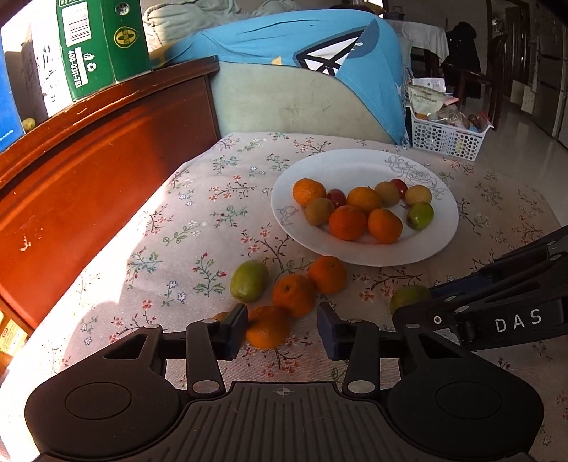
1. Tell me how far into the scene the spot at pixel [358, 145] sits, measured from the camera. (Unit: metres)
0.362 metres, roughly.
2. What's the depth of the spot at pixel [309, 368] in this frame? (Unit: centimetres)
Somewhere near 16.0 centimetres.
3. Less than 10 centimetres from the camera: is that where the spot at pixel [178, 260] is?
no
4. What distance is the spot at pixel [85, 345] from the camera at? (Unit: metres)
I'd say 0.176 metres.
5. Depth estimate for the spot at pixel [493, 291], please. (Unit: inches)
Looks like 3.6 inches.
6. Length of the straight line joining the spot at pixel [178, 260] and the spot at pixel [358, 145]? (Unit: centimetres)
Just about 29.2 centimetres.
